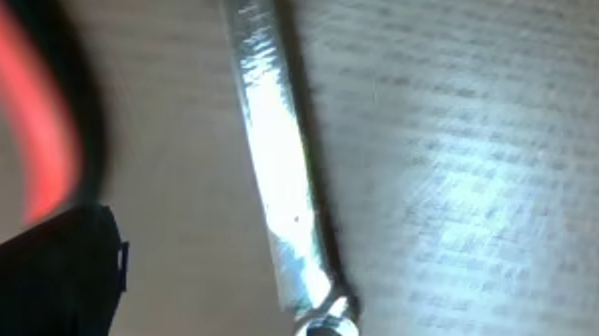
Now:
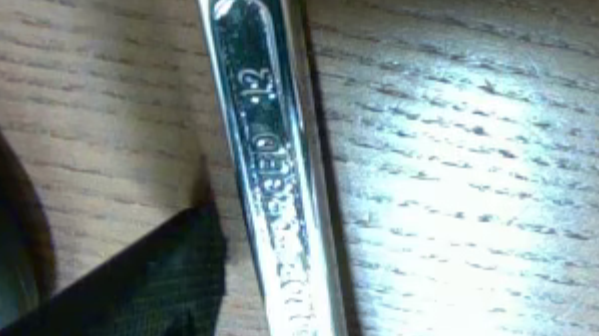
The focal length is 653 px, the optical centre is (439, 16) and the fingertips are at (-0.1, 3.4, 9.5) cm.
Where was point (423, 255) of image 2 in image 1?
[359, 111]
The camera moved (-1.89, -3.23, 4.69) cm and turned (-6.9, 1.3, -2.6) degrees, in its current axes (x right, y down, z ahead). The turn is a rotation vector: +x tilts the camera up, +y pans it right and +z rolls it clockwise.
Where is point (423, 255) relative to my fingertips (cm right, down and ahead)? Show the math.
In image 1: (359, 111)
Lens distortion: small
Without the rotation = (359, 111) rotated by (6.9, -1.3, 2.6) degrees = (342, 28)
Shift in y = 28 − 255 = -227 px
Pixels from centre = 28 − 16 = 12 px
Depth = (focal length × move down − pixels from centre × move ahead) / shift = (653 × (-3.23) − 12 × 4.69) / (-227) = (-2109.19 − 56.28) / (-227) = -2165.47 / (-227) = 9.5 cm
Right of the camera = (x − centre x) × depth / focal length = (423 − 439) × 9.5 / 653 = -0.2 cm
Down from the camera = (y − centre y) × depth / focal length = (255 − 16) × 9.5 / 653 = 3.5 cm
Offset = (right, down, depth) − fingertips = (-0.2, 3.5, 9.5) − (-0.1, 3.4, 9.5) = (-0.1, 0.1, 0.0) cm
Would the fingertips close on that exact spot? yes
